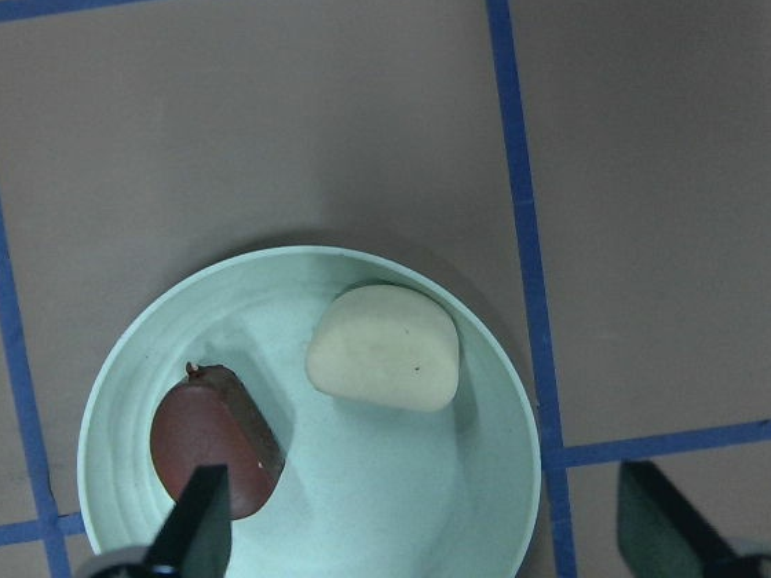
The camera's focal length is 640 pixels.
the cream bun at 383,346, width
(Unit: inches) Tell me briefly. The cream bun at 383,346 measures 2.3in across.
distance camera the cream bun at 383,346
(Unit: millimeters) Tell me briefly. The cream bun at 383,346 sits 251mm from the camera.
